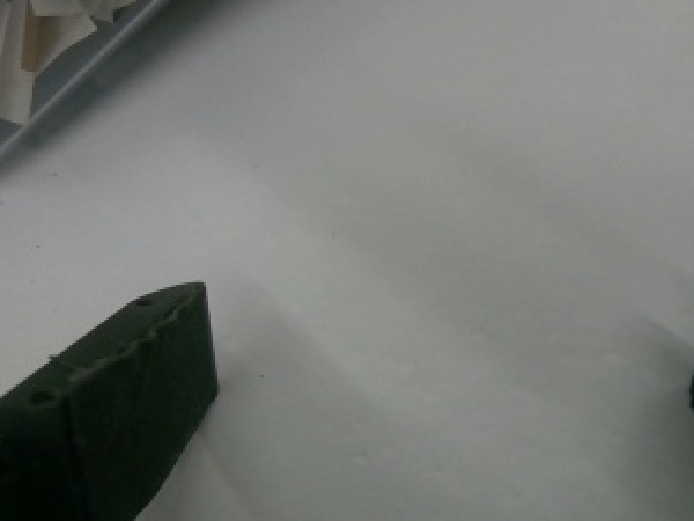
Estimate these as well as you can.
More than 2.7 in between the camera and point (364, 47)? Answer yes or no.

yes

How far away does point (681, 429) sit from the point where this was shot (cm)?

8.6 cm

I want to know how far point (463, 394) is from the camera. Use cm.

9.4 cm

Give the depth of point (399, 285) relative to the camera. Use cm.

10.5 cm

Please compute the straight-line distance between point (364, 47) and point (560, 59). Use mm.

54 mm

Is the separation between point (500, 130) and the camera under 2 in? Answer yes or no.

no

